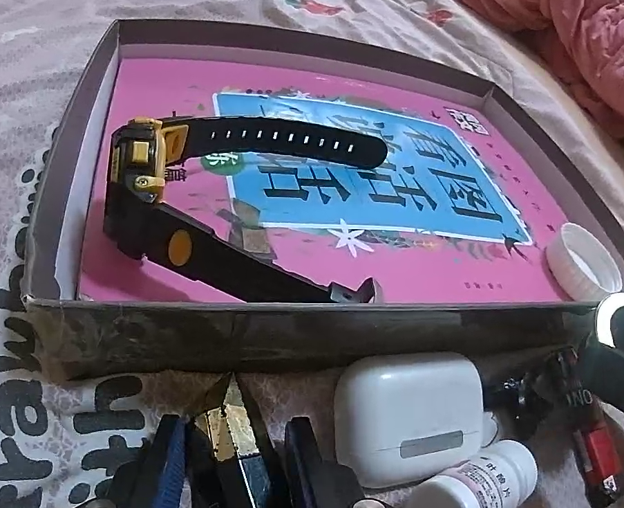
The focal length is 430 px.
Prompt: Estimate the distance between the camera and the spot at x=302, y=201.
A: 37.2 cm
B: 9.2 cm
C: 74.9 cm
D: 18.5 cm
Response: D

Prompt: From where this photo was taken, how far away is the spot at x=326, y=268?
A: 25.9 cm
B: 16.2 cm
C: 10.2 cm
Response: B

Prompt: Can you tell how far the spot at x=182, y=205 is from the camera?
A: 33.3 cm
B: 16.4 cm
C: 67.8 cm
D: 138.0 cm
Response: B

